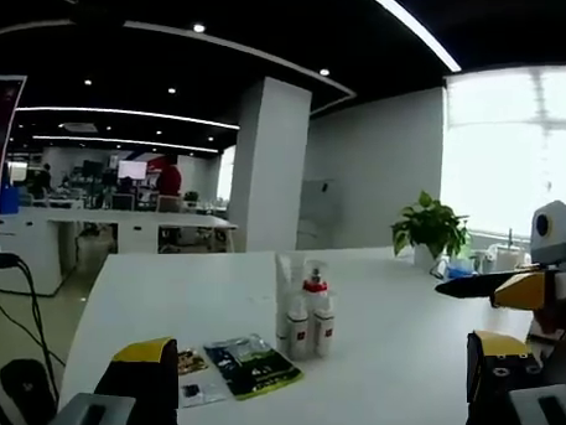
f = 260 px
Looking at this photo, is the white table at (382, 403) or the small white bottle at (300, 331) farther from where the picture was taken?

The small white bottle.

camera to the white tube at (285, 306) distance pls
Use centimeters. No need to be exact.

40 cm.

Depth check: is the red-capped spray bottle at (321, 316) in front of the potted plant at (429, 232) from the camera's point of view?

Yep.

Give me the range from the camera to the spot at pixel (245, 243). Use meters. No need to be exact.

2.84 m.

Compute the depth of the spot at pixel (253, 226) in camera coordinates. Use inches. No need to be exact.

112 in.

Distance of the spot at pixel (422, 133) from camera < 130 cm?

Nope.

